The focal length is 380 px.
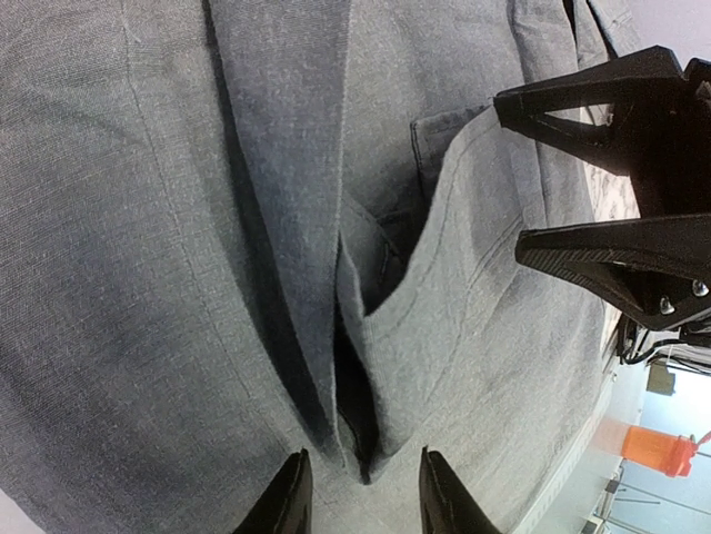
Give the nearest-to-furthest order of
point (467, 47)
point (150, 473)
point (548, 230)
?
point (150, 473) < point (548, 230) < point (467, 47)

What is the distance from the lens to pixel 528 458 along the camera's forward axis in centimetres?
22.2

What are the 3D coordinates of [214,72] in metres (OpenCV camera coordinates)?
(-0.037, -0.051, 0.080)

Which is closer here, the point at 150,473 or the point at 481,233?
the point at 150,473

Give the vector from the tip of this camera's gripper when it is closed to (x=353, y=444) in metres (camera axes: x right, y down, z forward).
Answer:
(-0.004, 0.002, 0.021)

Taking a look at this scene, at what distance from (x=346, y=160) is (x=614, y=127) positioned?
11.8cm

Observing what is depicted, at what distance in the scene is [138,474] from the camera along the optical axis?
79 mm

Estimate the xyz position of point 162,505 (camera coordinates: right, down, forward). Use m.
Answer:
(-0.057, 0.066, 0.083)

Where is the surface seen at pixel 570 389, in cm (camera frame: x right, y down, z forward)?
(16.0, 8.9, 24.9)

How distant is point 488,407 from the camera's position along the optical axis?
176 mm

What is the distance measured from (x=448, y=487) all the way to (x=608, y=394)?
0.43 metres

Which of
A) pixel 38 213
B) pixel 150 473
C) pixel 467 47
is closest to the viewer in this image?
pixel 38 213

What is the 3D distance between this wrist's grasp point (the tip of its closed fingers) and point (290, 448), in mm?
27

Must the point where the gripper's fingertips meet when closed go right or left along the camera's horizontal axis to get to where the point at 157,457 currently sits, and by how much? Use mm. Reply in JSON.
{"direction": "left", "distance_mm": 56}

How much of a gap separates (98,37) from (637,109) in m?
0.18

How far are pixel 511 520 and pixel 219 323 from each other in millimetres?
255

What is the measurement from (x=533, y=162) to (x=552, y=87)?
0.07 m

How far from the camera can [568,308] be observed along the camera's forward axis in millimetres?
226

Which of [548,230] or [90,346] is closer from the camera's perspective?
[90,346]

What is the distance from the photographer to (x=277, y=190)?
2.87 inches

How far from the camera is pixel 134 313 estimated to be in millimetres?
77

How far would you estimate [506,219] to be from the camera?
0.16m

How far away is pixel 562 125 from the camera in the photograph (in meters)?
0.13

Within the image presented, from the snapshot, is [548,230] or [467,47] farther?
[467,47]

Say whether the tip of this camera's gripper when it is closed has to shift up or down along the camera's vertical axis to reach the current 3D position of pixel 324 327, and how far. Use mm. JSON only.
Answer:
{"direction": "up", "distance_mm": 42}

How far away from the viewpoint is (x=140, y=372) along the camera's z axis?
0.08 metres

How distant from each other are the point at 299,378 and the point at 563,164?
0.19m
